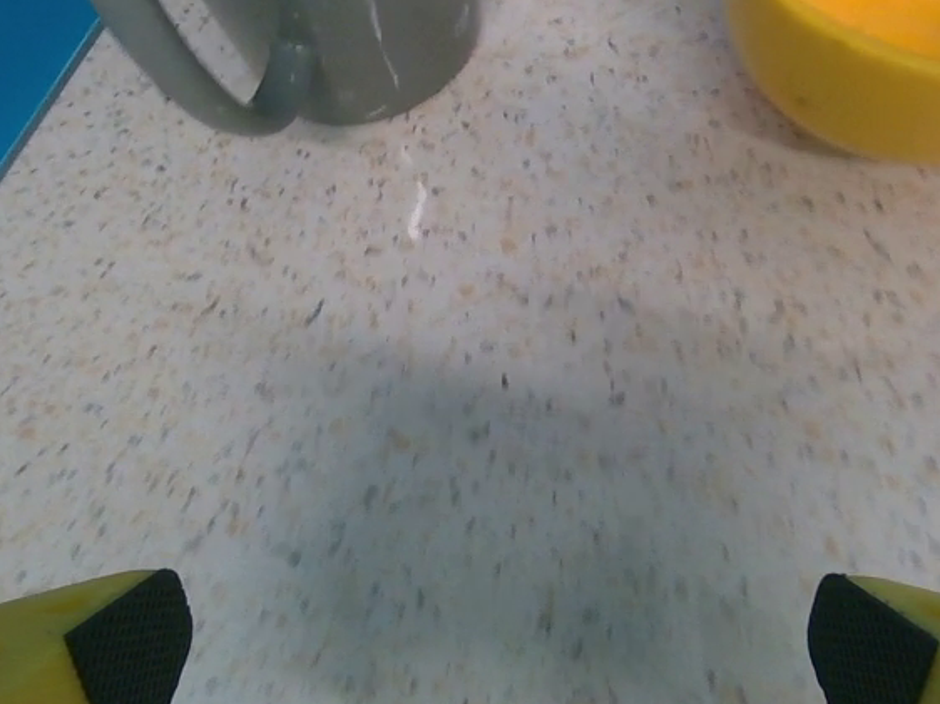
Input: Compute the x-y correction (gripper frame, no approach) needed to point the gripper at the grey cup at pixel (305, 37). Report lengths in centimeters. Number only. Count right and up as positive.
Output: -5.1, 7.4
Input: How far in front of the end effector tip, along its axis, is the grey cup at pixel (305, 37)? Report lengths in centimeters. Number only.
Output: 11.9
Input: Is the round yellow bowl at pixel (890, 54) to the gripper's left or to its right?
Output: right
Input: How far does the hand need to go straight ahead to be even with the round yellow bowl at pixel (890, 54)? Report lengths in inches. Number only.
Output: 2.4
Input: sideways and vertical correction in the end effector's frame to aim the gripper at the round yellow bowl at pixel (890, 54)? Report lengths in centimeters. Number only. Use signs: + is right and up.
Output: 6.9, 7.1
